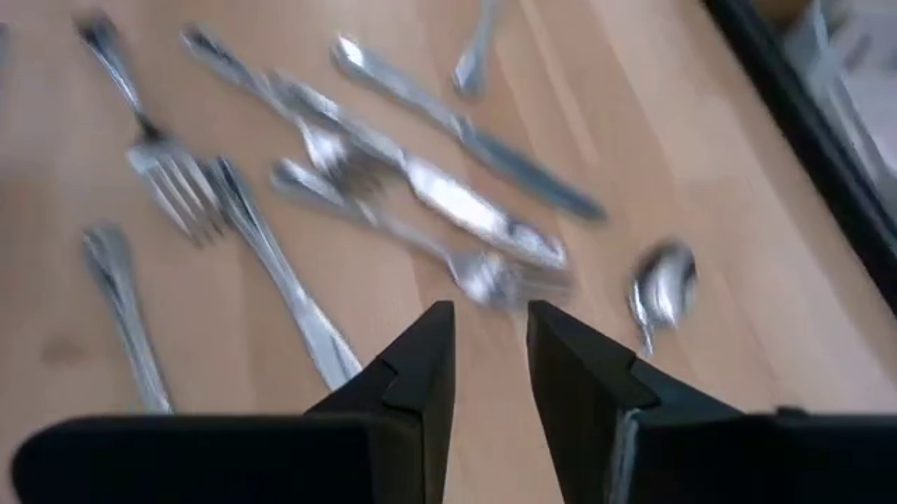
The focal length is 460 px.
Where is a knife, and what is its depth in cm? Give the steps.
Pixel: (362, 65)
Opposite edges: (333, 47), (600, 218)
Size in pixels = sqrt((600 - 333)^2 + (218 - 47)^2) = 317 px
Physical size: about 21.5 cm
Depth = focal length * physical size / size in pixels = 460 * 21.5 / 317 = 31.2 cm
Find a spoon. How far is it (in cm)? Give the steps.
Pixel: (662, 294)
Opposite edges: (632, 283), (687, 310)
Size in pixels = sqrt((687 - 632)^2 + (310 - 283)^2) = 61 px
Physical size: about 3.7 cm
Depth = focal length * physical size / size in pixels = 460 * 3.7 / 61 = 27.9 cm
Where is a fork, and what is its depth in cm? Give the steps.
Pixel: (499, 282)
Opposite edges: (276, 188), (544, 296)
Size in pixels = sqrt((544 - 276)^2 + (296 - 188)^2) = 289 px
Physical size: about 17.0 cm
Depth = focal length * physical size / size in pixels = 460 * 17.0 / 289 = 27.1 cm
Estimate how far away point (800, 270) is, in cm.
29.0
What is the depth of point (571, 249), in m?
0.278
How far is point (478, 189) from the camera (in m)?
0.287
